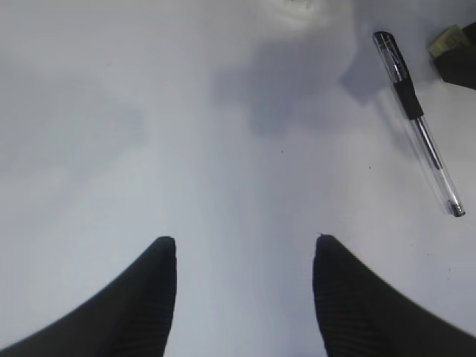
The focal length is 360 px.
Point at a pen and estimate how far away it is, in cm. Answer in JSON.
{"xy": [384, 40], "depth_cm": 26.2}
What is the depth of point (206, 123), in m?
0.26
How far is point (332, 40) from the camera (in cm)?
26.5
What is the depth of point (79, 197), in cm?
25.2
